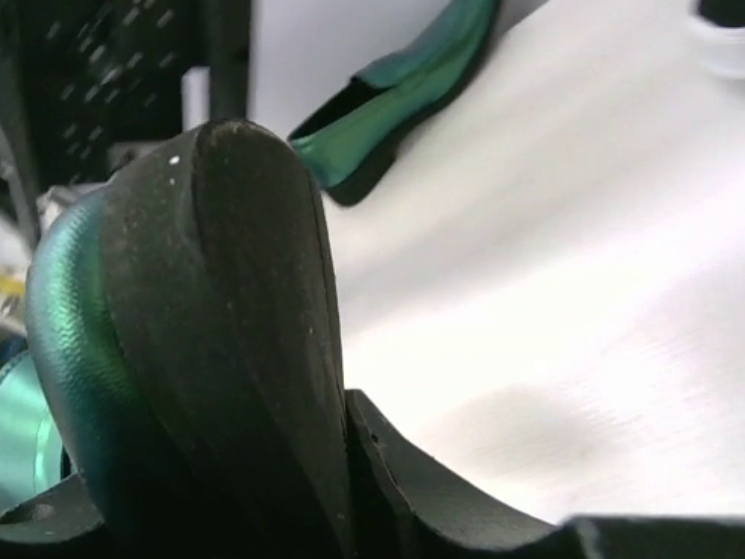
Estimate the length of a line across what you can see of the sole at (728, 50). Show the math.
Actual size ≈ 3.2 cm
Opposite edges: (727, 77), (730, 29)
Apparent size = √((730 − 727)² + (77 − 29)²) = 48 px
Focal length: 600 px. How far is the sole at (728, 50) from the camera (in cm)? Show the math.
Depth = focal length × actual size ÷ apparent size = 600 × 3.2 ÷ 48 = 40.0 cm
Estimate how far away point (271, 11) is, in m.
0.697
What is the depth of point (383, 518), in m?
0.082
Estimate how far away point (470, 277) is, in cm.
53.4
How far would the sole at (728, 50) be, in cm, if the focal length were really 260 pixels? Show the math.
Depth = focal length × actual size ÷ apparent size = 260 × 3.2 ÷ 48 = 17.3 cm
